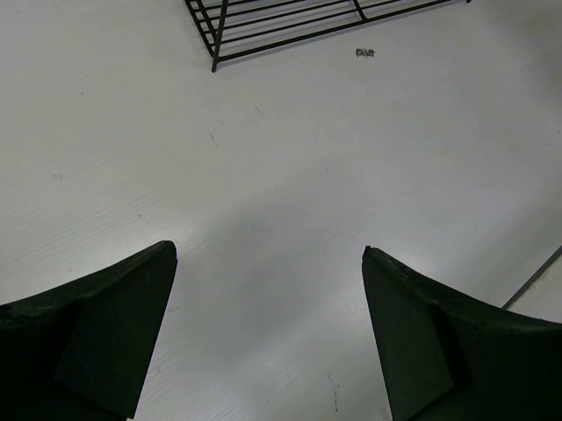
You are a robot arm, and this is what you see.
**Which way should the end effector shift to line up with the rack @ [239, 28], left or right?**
left

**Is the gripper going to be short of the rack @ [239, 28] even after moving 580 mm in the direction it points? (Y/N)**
N

